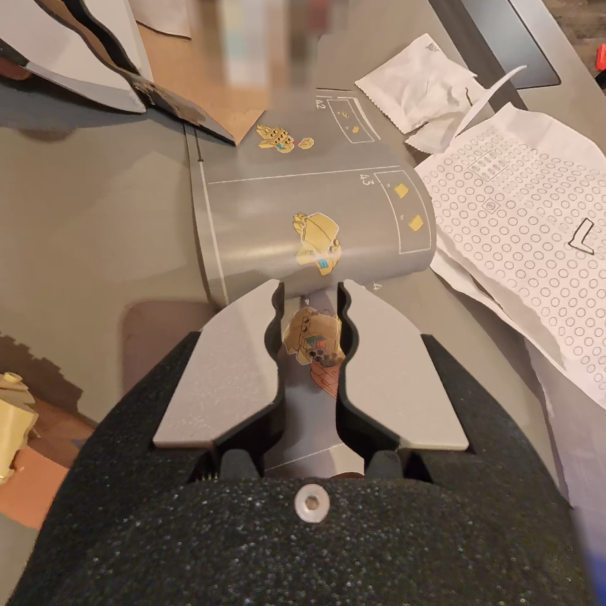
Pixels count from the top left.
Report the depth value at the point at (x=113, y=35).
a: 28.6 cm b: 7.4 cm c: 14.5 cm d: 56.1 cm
c
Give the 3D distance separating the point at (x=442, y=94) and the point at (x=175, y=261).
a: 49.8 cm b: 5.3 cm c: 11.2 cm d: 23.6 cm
d
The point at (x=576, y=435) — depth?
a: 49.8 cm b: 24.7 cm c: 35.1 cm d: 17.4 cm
d
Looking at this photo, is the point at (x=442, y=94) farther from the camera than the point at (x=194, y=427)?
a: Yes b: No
a
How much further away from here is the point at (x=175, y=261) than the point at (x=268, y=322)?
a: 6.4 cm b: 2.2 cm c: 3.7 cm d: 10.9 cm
a
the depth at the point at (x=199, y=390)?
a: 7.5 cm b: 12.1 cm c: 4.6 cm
a
